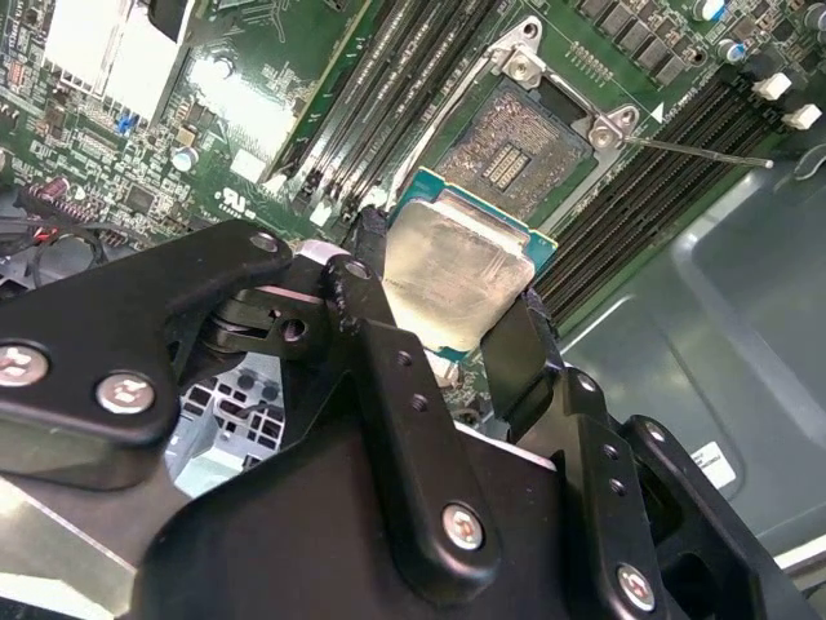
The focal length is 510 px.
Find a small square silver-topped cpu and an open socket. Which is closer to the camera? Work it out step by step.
Small square silver-topped cpu: at (454, 274), depth ≈ 14.3 cm
Open socket: at (516, 142), depth ≈ 22.0 cm
Comparison: 14.3 < 22.0
Closer to the camera: small square silver-topped cpu
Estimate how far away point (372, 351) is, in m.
0.084
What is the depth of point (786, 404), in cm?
16.8
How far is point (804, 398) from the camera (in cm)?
16.4
